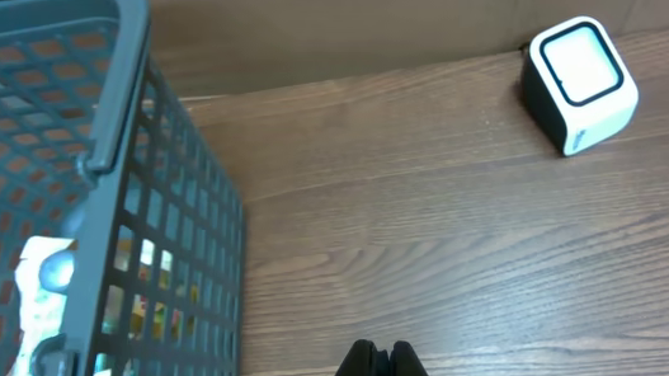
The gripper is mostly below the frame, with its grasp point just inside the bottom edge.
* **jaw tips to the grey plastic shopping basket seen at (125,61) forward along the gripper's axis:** 17.8 cm.
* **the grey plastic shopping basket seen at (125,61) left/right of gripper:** Left.
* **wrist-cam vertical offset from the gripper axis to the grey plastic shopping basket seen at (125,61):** Up by 4.8 cm.
